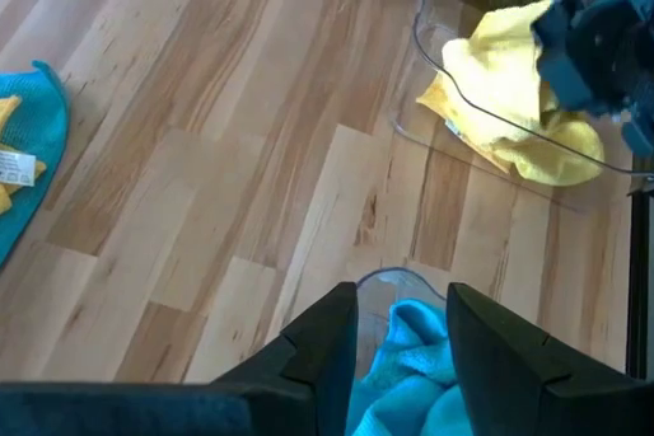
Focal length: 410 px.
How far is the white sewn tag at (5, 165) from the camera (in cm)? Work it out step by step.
Actual span ≈ 2.0 cm
Edge pixels: (3, 181), (8, 151)
Apparent span = sqrt((8 - 3)^2 + (181 - 151)^2) = 30 px
Depth = focal length * actual span / apparent span = 410 * 2.0 / 30 = 27.3 cm
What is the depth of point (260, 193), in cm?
33.8
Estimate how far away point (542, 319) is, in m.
0.365
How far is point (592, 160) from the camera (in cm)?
39.1
